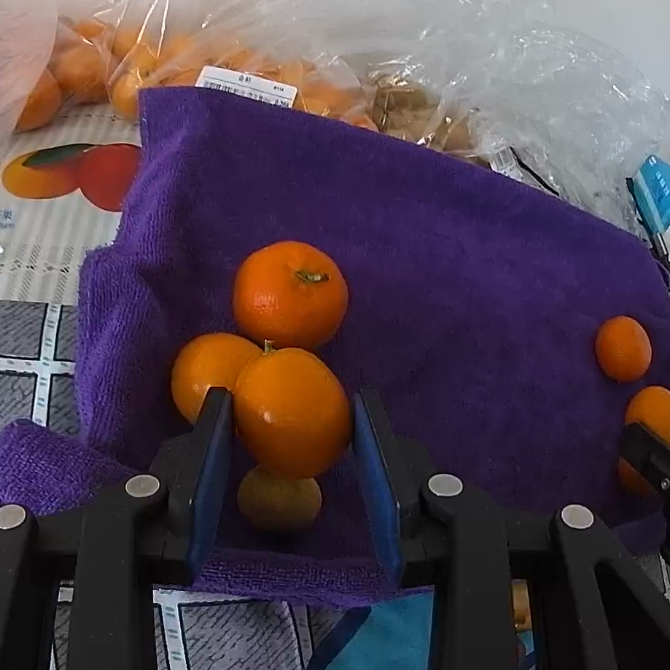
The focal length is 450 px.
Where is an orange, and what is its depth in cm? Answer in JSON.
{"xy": [289, 289], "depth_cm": 15.1}
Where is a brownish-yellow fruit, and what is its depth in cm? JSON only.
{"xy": [276, 506], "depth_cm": 12.0}
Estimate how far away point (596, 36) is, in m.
0.302
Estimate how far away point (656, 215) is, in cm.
36.2
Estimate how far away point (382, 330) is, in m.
0.190
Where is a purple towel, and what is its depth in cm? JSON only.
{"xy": [482, 285], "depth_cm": 22.6}
